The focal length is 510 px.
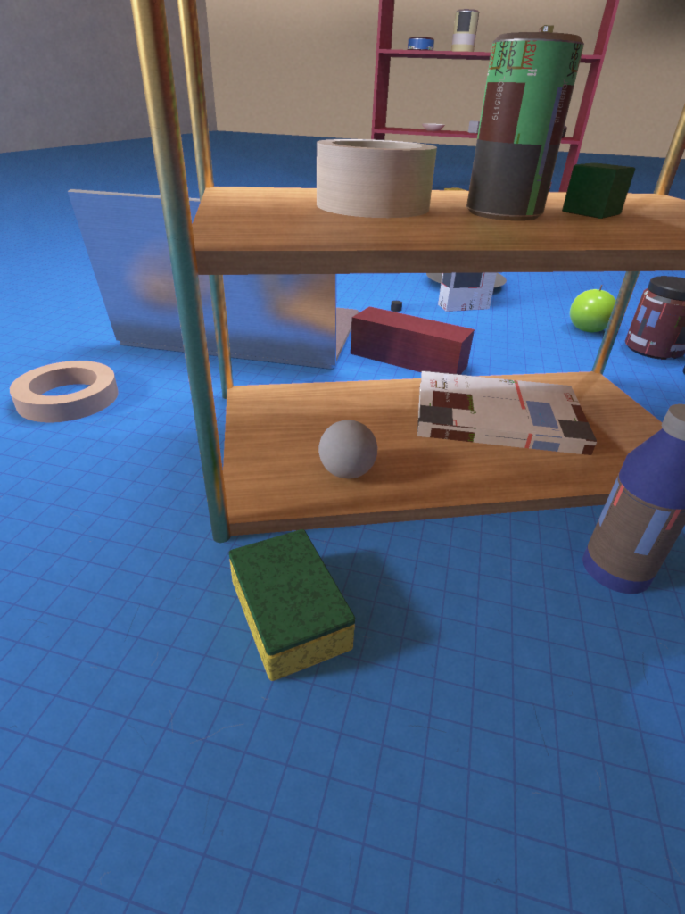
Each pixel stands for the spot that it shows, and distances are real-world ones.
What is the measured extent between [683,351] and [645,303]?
3.87 inches

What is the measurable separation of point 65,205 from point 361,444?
5.473ft

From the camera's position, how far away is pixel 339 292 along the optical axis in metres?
1.02

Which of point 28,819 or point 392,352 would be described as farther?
point 392,352

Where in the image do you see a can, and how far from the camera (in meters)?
(522,123), 0.387 meters

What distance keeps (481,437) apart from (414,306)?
0.48m

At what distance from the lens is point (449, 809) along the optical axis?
0.936 ft

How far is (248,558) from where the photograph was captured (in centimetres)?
38.5

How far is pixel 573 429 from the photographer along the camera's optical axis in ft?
1.83

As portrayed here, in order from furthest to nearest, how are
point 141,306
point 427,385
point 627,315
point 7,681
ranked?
point 627,315, point 141,306, point 427,385, point 7,681

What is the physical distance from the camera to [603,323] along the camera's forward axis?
0.85 metres

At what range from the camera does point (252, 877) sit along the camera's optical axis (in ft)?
0.84

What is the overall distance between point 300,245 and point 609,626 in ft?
1.17

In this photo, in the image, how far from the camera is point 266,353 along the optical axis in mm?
733

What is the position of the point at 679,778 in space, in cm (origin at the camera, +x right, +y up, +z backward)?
(19.9, -19.0, -30.2)

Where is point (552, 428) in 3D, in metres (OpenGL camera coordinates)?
(0.229, 0.031, -0.558)

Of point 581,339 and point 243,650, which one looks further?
point 581,339

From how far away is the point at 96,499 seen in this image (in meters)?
0.49
